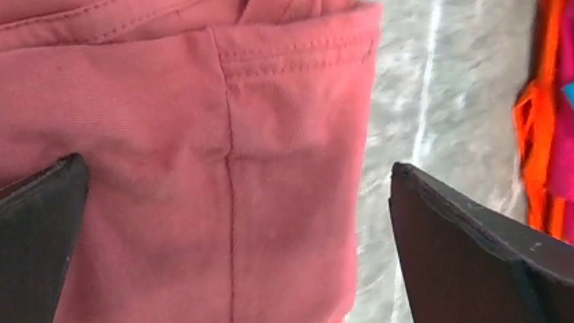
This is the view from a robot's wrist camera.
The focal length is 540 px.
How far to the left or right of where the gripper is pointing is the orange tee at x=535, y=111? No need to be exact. 0.18 m to the right.
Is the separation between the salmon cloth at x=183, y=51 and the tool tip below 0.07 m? Yep.
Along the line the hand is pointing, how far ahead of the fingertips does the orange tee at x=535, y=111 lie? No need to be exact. About 0.13 m.
